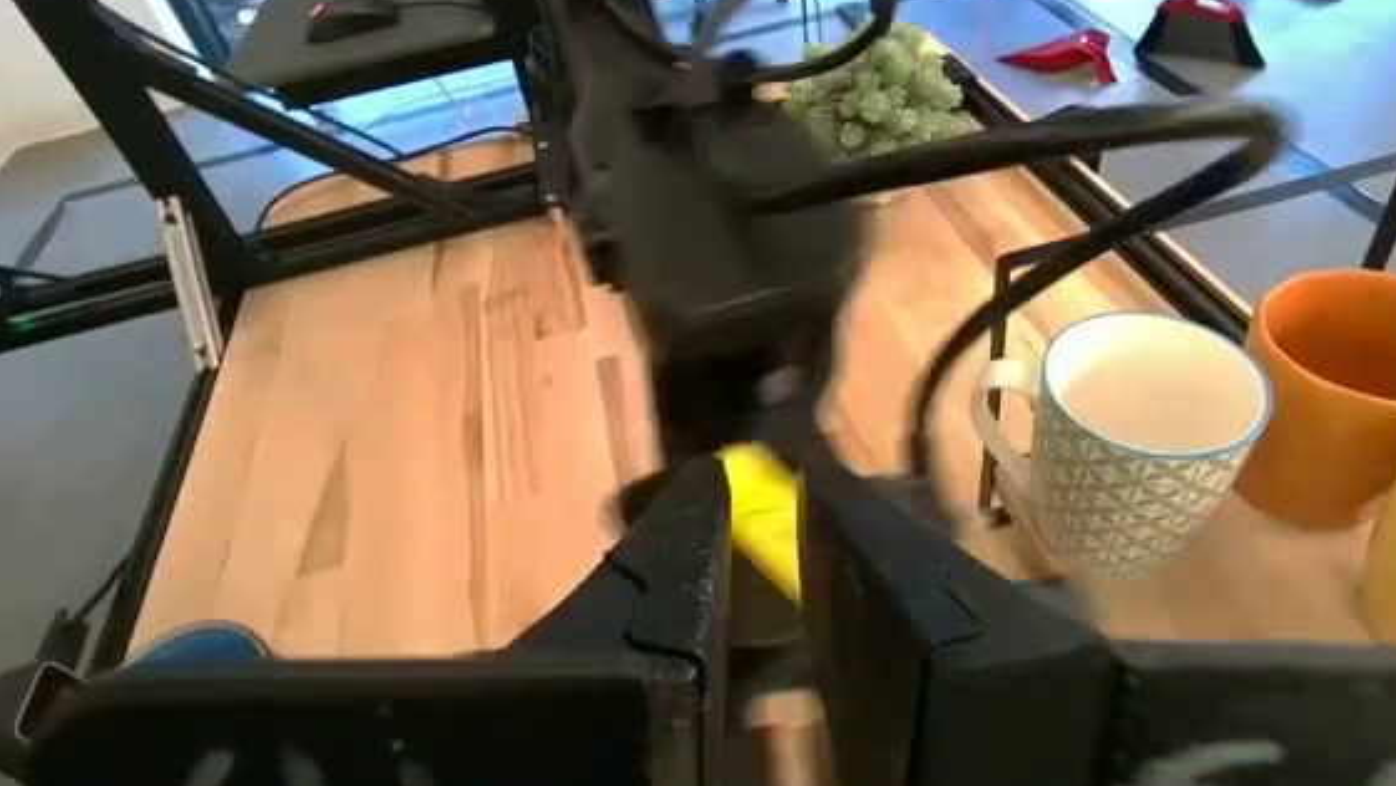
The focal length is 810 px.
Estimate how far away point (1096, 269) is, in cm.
60.2
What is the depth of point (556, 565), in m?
0.489
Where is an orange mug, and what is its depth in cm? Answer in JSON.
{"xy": [1359, 329], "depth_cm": 37.5}
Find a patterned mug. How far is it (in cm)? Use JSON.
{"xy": [1150, 396], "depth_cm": 35.3}
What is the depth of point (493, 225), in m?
0.776
